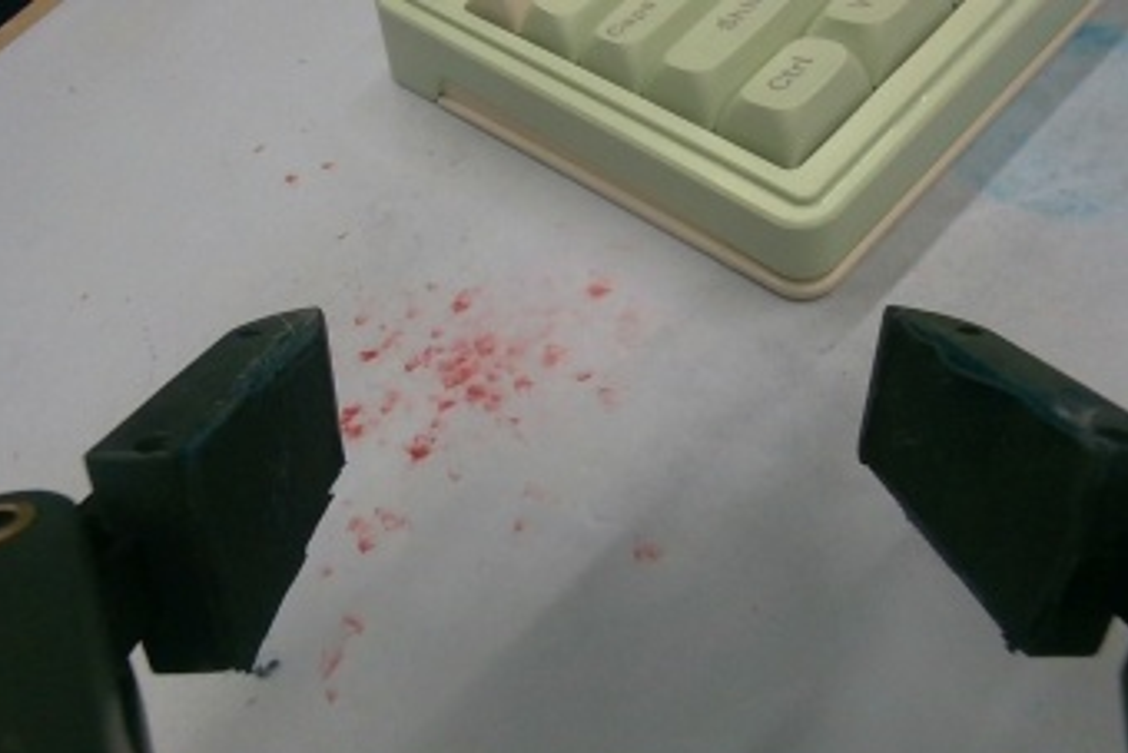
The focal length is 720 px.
Q: Panning which way, left or right, would be sensible if you want the green Ctrl key at (811, 87) centred in the shot?
A: right
Q: To put the green Ctrl key at (811, 87) at the image centre by sliding the object itself, should it move right or left?
A: left
